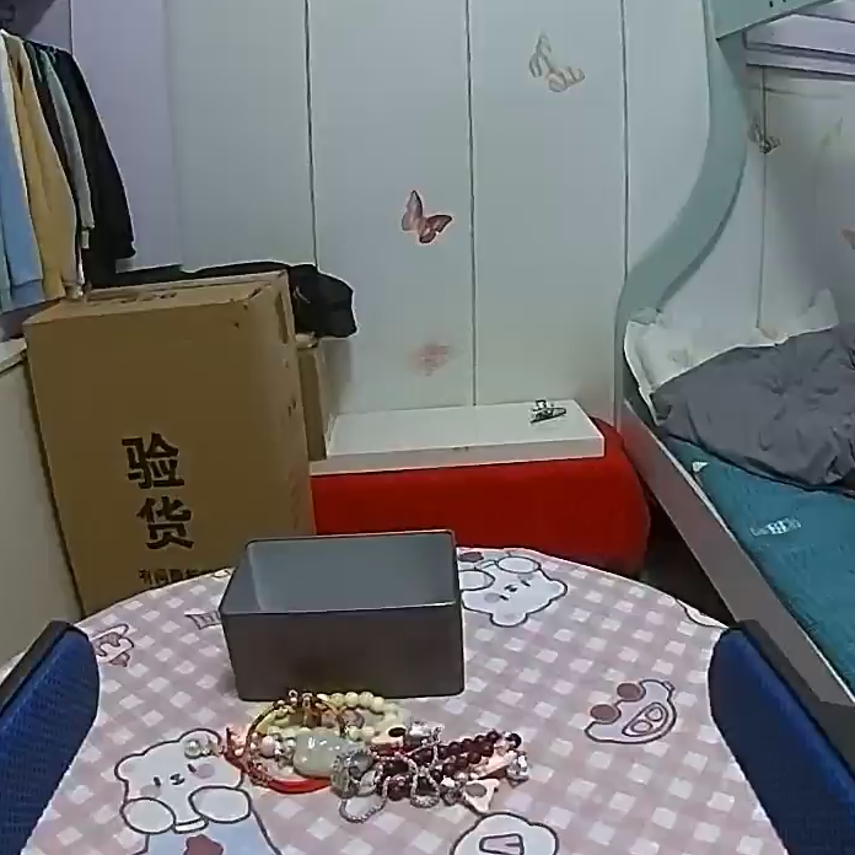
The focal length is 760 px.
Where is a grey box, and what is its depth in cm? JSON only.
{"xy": [343, 613], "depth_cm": 42.6}
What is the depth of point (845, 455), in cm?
121.0
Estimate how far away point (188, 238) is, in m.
1.849
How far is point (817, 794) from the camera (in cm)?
7.3
